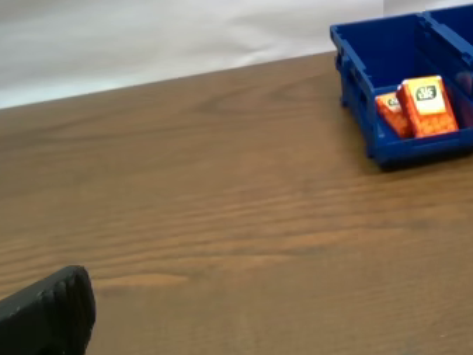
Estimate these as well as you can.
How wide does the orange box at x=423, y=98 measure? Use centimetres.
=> roughly 3.8 cm
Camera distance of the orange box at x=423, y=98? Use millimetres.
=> Approximately 395 mm.
